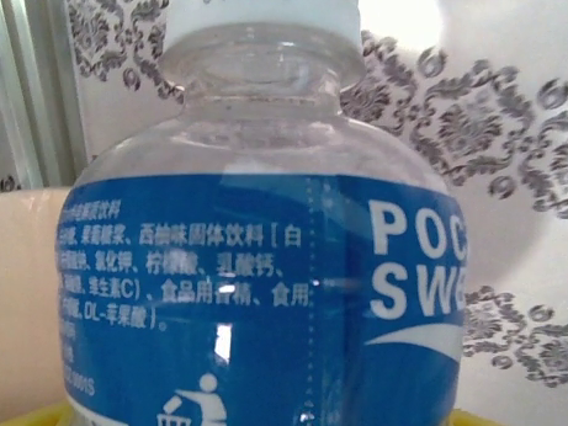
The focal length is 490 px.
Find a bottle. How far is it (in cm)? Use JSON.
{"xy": [263, 254], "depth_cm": 5.0}
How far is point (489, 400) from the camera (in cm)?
37.9
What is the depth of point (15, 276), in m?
0.249
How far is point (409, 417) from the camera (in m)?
0.057
